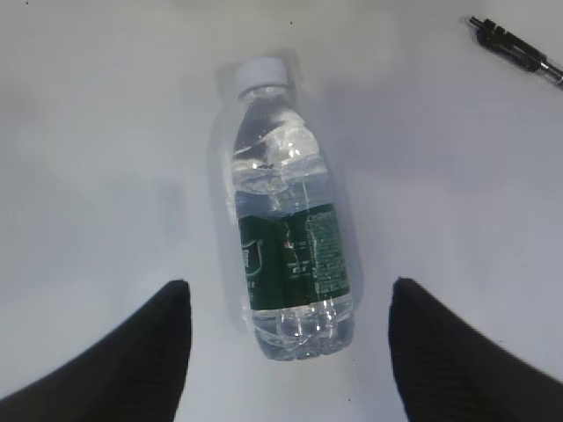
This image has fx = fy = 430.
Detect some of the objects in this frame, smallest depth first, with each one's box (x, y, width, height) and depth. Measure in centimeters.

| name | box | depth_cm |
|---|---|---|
| clear plastic water bottle | [232, 57, 122, 303] | 23.3 |
| black pen | [468, 17, 95, 72] | 30.4 |

